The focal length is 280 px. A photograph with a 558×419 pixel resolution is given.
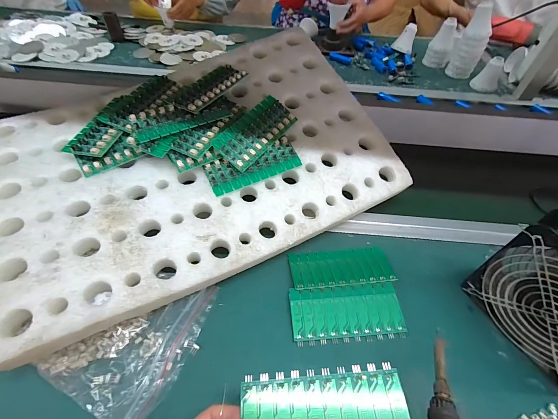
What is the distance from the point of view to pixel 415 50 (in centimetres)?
90.6

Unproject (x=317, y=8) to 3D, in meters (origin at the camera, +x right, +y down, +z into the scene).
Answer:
(0.126, -0.663, 0.932)

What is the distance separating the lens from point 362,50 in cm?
89.3

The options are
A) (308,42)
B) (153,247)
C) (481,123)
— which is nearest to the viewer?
(153,247)

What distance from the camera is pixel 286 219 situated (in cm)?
40.1

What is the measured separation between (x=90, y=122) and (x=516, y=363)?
64.7 cm

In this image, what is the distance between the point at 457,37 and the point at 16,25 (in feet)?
4.23

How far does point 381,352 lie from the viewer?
0.34 metres

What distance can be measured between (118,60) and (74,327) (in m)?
0.78

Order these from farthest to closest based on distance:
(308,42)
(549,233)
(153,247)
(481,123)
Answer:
(481,123) → (308,42) → (153,247) → (549,233)

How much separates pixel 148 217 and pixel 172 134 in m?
0.12

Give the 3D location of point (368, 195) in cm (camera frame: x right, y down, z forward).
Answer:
(13.5, -2.1, 42.7)

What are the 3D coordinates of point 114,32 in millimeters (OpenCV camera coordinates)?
(-506, -542, 869)

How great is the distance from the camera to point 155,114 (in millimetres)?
417

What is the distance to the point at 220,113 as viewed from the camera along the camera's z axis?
17.13 inches

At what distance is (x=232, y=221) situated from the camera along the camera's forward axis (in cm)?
38.3

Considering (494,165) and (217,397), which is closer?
(217,397)

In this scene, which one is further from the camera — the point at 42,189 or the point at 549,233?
the point at 42,189

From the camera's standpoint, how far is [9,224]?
0.33m

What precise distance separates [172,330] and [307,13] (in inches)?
41.03

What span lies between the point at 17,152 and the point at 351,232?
49.9 centimetres

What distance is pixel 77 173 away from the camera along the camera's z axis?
1.279ft

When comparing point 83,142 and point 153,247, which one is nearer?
point 153,247
